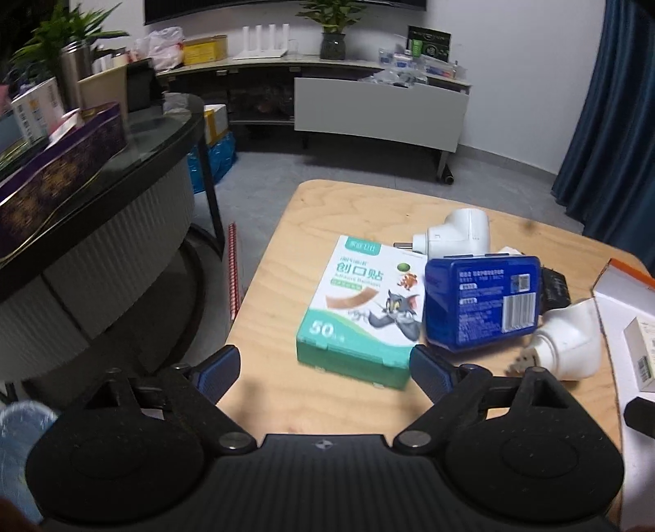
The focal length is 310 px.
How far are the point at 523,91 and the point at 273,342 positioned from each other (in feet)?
5.491

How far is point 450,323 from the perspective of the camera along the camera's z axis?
0.559ft

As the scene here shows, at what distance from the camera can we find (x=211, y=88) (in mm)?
1005

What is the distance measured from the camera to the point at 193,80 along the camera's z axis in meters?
0.979

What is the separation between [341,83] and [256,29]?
0.648 m

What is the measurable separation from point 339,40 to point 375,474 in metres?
1.323

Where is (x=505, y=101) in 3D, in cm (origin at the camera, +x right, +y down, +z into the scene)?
(89.7, -90.8, 114.9)

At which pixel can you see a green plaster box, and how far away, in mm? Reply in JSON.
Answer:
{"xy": [360, 315], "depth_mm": 176}

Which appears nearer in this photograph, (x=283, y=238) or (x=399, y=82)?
(x=283, y=238)

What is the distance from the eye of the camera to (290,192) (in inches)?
41.09

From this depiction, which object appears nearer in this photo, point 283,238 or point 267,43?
point 283,238

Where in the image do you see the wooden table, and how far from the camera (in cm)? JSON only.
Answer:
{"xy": [328, 213], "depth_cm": 30.4}

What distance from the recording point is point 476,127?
1302 mm

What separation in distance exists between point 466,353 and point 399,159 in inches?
50.20

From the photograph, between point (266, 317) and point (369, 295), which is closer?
point (369, 295)

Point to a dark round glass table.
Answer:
[102,172]

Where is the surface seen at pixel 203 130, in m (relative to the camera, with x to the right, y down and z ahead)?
(-0.191, -0.233, 0.402)

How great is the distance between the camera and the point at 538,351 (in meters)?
0.162

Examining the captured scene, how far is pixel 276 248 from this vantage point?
262mm

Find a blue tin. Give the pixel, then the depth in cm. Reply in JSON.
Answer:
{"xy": [481, 301], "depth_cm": 17.1}

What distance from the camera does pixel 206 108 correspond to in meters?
0.972
